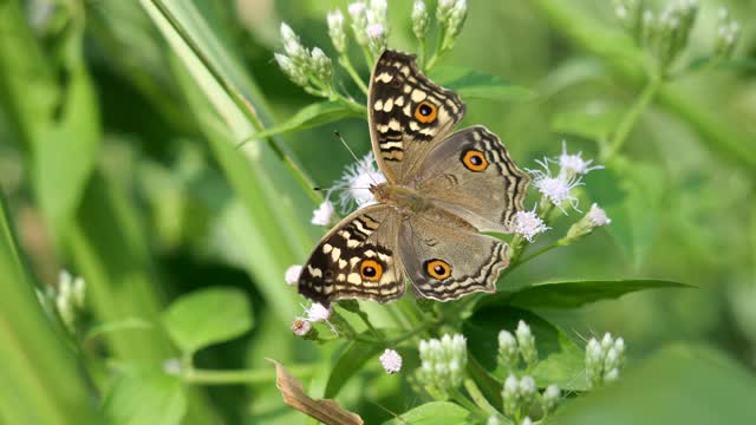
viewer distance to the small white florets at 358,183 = 31 centimeters.
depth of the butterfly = 30 centimeters.
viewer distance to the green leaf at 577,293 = 26 centimeters.
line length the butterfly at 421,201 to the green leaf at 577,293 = 5 centimeters.
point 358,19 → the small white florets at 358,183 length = 4 centimeters.
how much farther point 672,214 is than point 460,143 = 9 centimeters.
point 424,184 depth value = 31 centimeters.
